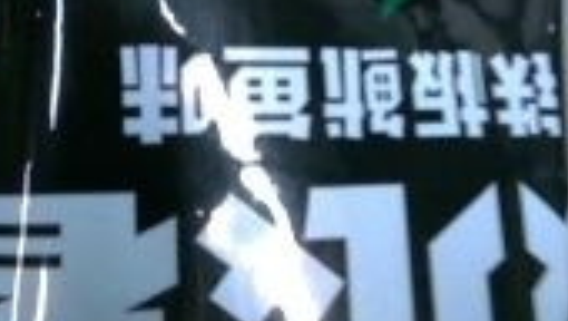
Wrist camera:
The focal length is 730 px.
Q: Find the bag and give the pixel.
A: (x=262, y=81)
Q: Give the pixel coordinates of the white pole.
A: This image doesn't seem to have a white pole in it.
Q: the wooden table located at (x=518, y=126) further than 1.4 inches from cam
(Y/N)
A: There isn't a wooden table in this view.
